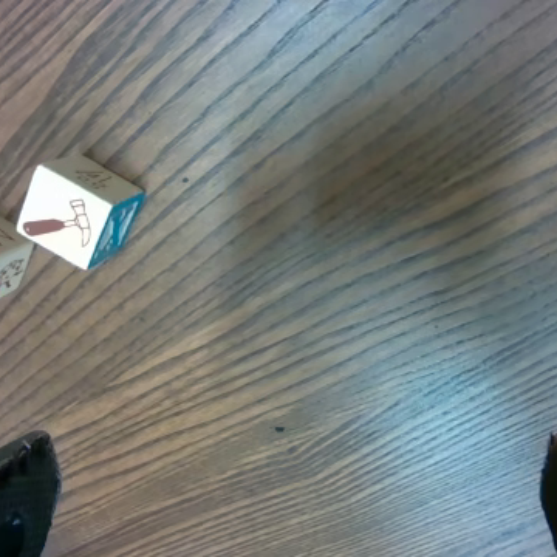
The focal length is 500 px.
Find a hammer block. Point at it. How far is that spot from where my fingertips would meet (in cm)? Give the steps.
Where the fingertips would meet: pixel (296, 460), depth ≈ 9.5 cm
Hammer block: pixel (82, 203), depth ≈ 17.9 cm
Ahead = object depth - fingertip depth = 17.9 - 9.5 = 8.4 cm
Right of the fingertips ≈ -7.6 cm
Down from the fingertips ≈ -6.1 cm
Total distance = √(ahead² + right² + down²) = √(8.4² + (-7.6)² + (-6.1)²) = 12.9 cm
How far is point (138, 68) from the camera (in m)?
0.188
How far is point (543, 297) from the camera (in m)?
0.197
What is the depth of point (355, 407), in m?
0.227
